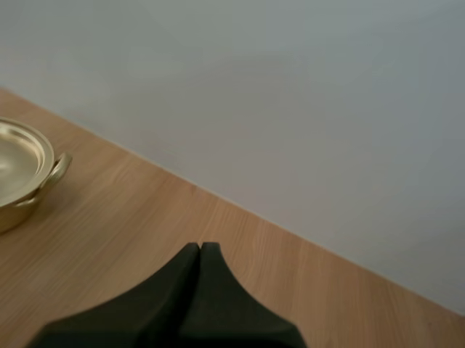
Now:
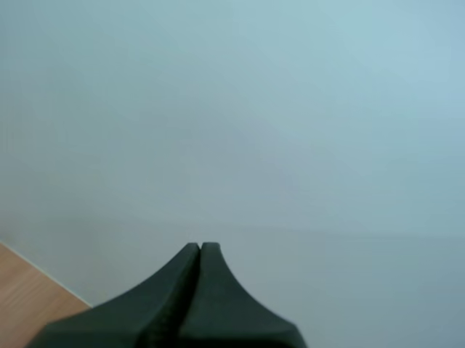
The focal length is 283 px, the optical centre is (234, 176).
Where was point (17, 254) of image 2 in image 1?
[113, 145]
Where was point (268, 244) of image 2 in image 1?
[380, 48]
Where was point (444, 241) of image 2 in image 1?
out of view
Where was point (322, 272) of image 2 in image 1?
[452, 65]
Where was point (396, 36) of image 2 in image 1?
out of view
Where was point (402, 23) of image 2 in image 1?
out of view
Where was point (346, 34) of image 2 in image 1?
out of view
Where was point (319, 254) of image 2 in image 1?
[449, 40]
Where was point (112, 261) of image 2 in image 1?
[204, 125]
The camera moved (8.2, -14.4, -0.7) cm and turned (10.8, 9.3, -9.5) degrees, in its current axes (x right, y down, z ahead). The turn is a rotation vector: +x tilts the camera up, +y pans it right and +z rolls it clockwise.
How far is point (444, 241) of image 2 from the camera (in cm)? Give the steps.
In image 1: out of view, so can't triangulate
Estimated depth: about 30.3 cm
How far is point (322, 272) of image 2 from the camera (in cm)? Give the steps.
In image 1: (452, 65)
Lens distortion: small
Corrected for the turn = (452, 65) rotated by (-10.8, -9.3, 9.5) degrees = (388, 159)
Shift in y = 159 - 272 = -113 px
Pixels from centre = 159 - 176 = -17 px
Depth = (focal length * move down - pixels from centre * move ahead) / shift = (283 * (-14.4) - (-17) * (-0.7)) / (-113) = (-4075.2 - 11.9) / (-113) = -4087.1 / (-113) = 36.2 cm
